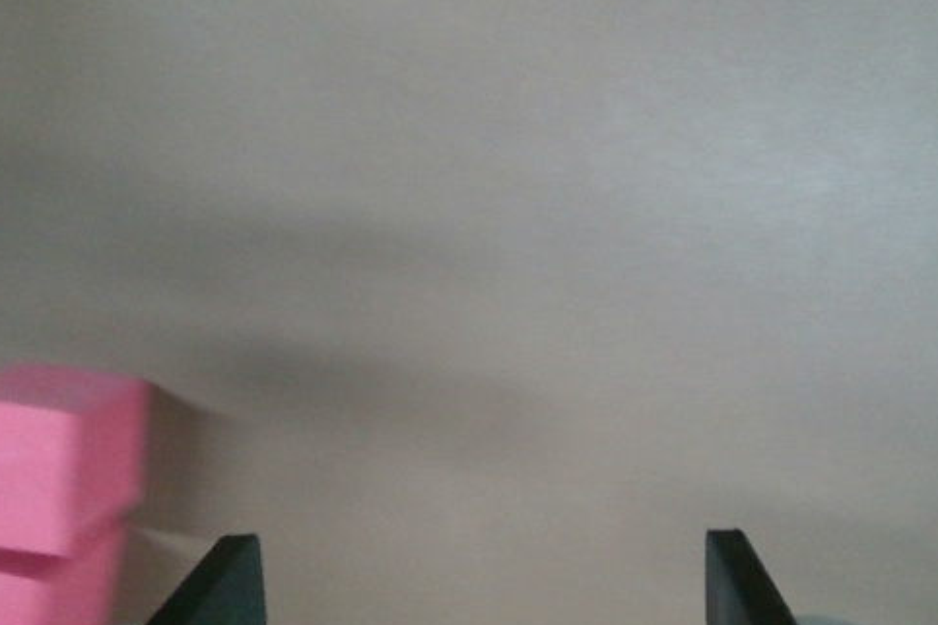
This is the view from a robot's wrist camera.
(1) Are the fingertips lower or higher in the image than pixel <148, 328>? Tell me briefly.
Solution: In the image, the fingertips appear lower than pixel <148, 328>.
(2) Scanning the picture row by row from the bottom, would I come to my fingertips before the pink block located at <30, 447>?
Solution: Yes.
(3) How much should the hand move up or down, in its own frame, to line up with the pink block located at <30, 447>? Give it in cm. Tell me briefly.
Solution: The gripper should go 2.7 centimetres down.
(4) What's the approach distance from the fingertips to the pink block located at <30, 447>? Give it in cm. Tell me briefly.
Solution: Approximately 13.0 centimetres.
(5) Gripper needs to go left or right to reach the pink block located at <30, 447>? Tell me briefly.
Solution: Left, that's it.
